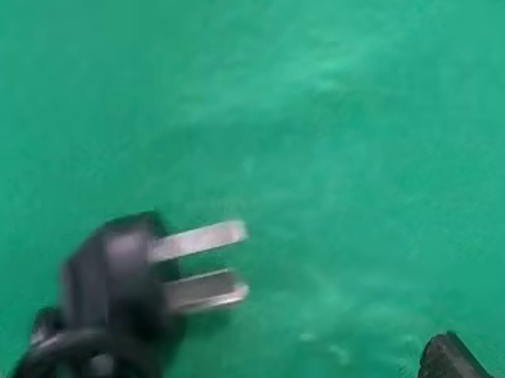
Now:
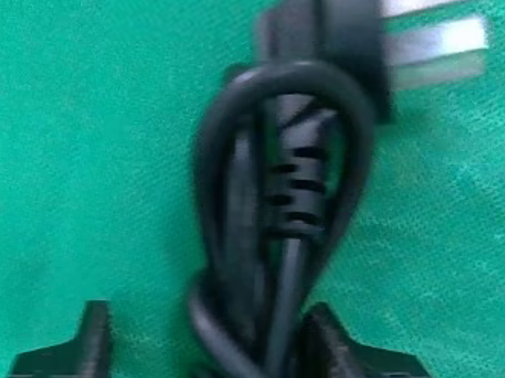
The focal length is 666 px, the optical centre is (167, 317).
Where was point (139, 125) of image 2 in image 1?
out of view
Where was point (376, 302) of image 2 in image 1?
out of view
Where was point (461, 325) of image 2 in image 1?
out of view
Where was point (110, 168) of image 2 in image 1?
out of view
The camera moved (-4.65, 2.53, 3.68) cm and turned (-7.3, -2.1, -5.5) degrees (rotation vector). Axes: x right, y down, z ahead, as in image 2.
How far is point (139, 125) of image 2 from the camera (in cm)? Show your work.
In image 1: out of view, so can't triangulate
Depth ≈ 16.4 cm
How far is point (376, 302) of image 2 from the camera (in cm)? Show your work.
In image 1: out of view, so can't triangulate
Depth ≈ 17.2 cm
